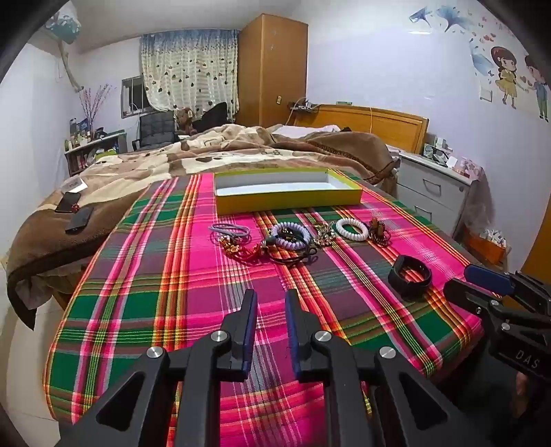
* **more distant: the spot at [92, 204] or the spot at [160, 226]:** spot at [92, 204]
* **the spot at [181, 284] camera range (centimetres):** 20.2
* **the spot at [211, 144] distance from lens (centimetres):** 129.3
* **sensor-to-spot at [407, 110] distance (centimetres):** 105.5
* **the spot at [377, 301] depth (centimetres):** 18.8
* **depth reading for the spot at [108, 188] (centimetres):** 59.7
